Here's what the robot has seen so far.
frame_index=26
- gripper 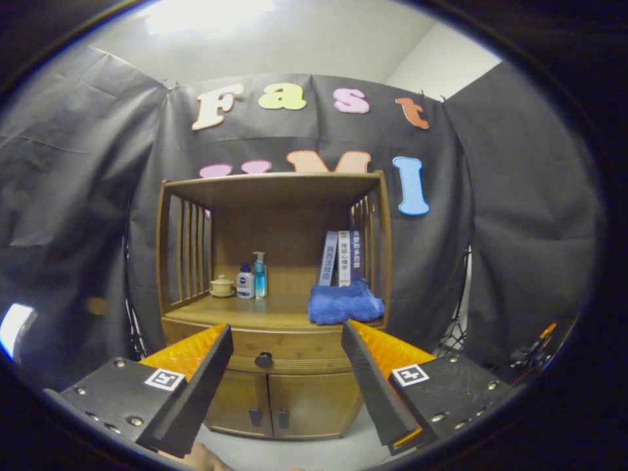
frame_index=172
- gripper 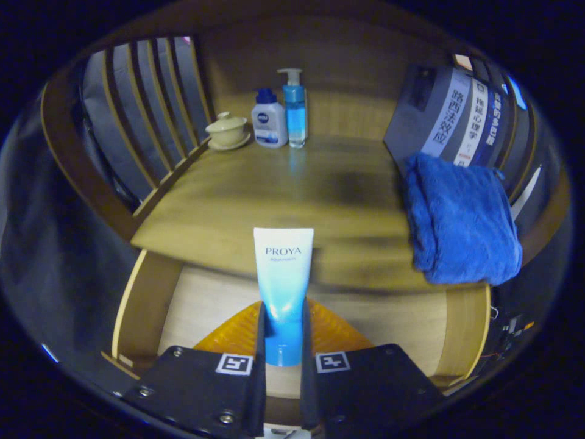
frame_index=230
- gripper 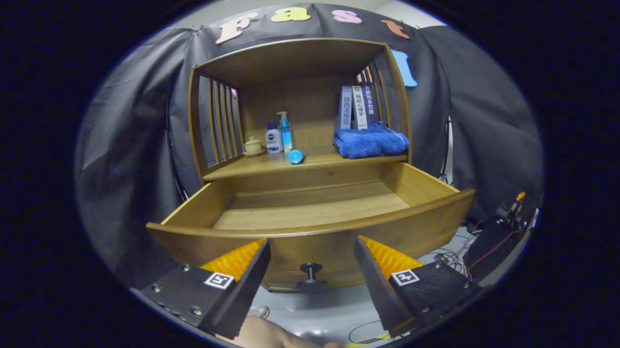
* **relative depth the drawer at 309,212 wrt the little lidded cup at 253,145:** -0.224 metres
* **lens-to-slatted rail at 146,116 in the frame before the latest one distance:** 0.199 metres
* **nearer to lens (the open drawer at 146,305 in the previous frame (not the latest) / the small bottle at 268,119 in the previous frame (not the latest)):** the open drawer
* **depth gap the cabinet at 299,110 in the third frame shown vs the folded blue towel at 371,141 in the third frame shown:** 0.306 metres
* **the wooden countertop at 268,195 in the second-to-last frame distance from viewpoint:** 0.272 metres
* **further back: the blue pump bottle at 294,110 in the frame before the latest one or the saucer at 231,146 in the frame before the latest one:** the saucer
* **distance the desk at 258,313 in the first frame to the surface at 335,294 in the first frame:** 0.218 metres
